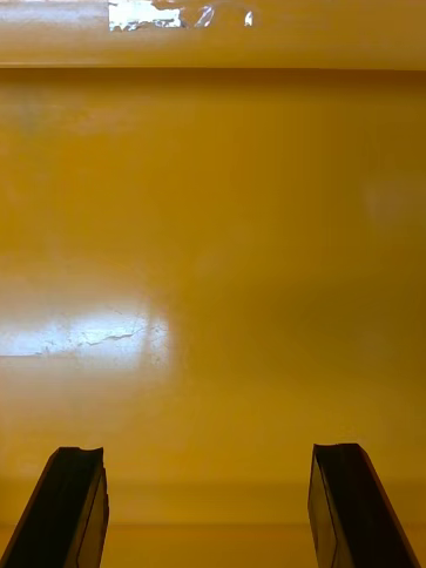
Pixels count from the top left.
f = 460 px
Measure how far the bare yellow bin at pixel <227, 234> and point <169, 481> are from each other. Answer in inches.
6.3 inches
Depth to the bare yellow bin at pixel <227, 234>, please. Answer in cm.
19.2 centimetres
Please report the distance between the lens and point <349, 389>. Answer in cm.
23.6 centimetres
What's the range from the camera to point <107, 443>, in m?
0.258 metres
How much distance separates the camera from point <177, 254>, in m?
0.197 metres
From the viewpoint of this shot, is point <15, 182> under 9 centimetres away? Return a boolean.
false
